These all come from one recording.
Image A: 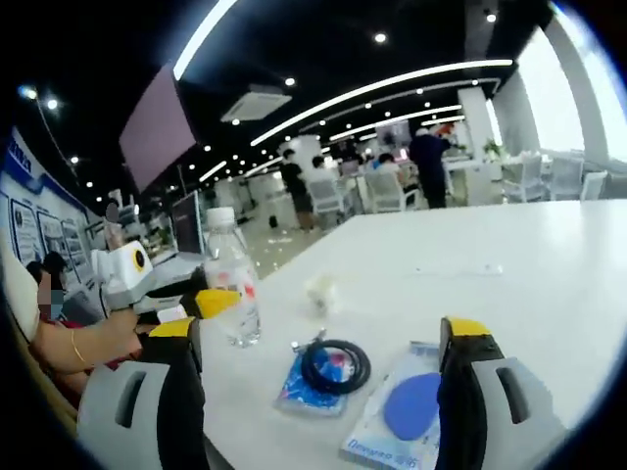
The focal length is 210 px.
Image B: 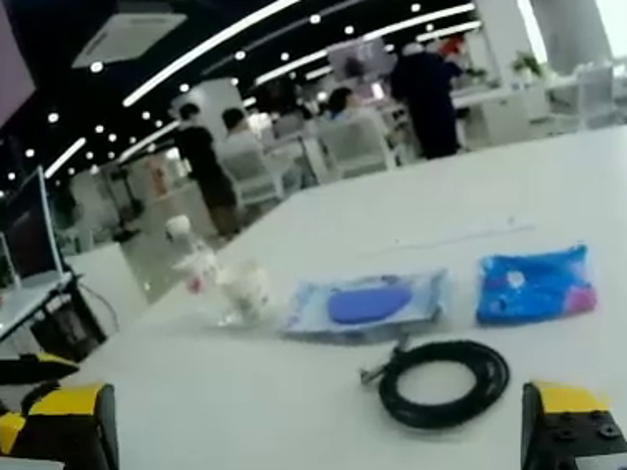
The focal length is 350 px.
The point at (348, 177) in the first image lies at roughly 357.8 cm from the camera.
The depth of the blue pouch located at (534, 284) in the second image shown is 31.0 cm.
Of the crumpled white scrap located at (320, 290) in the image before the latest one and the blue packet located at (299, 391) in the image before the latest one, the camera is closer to the blue packet.
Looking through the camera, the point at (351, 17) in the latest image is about 498.0 cm away.
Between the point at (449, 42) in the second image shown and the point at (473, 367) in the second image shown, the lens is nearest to the point at (473, 367) in the second image shown.
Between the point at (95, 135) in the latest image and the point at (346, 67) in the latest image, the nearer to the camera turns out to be the point at (346, 67) in the latest image.
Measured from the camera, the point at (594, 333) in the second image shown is 23.6 cm away.
